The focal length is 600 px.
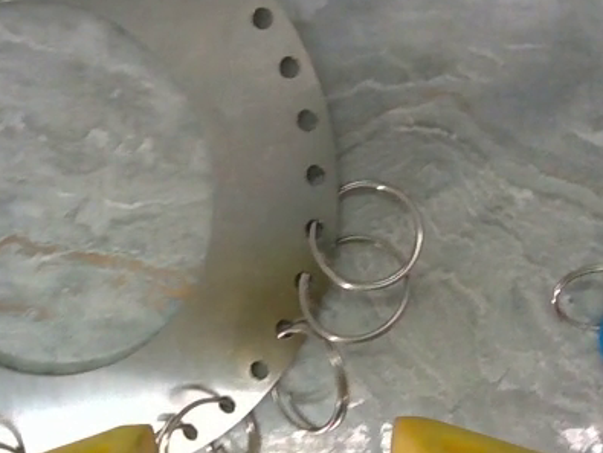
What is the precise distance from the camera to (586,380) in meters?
0.126

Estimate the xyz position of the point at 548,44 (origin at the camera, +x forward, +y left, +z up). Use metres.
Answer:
(0.119, -0.049, 0.036)

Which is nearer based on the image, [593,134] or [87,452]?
[87,452]

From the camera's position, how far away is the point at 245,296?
0.435ft

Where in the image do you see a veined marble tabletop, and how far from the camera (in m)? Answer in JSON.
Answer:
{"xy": [542, 41], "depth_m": 0.119}

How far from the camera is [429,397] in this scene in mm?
131

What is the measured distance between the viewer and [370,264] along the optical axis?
12.9 centimetres

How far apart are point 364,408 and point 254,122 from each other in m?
0.067

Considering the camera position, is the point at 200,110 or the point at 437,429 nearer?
the point at 437,429

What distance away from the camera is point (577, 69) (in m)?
0.119

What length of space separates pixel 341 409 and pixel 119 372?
52 mm

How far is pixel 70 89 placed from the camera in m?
0.133

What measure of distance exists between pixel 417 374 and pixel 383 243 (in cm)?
3.0

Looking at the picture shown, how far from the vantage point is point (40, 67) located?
13.3 cm

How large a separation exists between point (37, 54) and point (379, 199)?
0.275 feet

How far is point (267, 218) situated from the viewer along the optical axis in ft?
0.426

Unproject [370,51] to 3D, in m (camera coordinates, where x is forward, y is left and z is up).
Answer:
(0.124, -0.014, 0.036)
